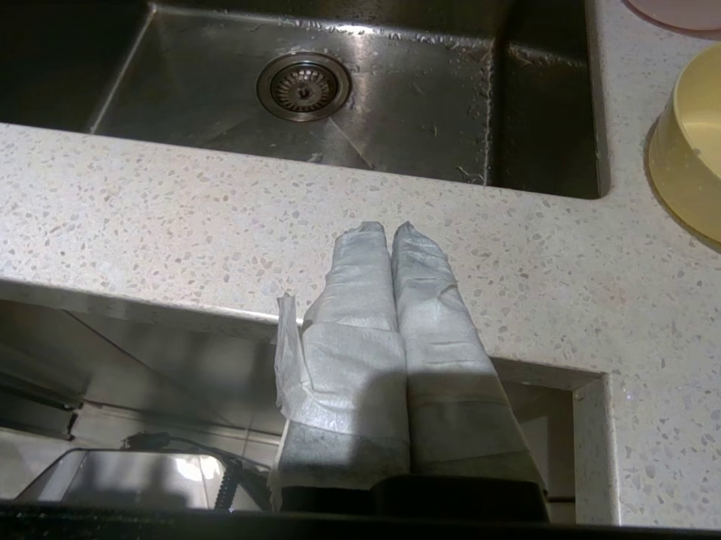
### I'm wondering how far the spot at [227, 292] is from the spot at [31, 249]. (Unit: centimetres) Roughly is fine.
12

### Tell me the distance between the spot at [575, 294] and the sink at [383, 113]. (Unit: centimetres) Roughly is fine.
41

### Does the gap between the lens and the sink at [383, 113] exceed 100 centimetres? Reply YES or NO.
NO

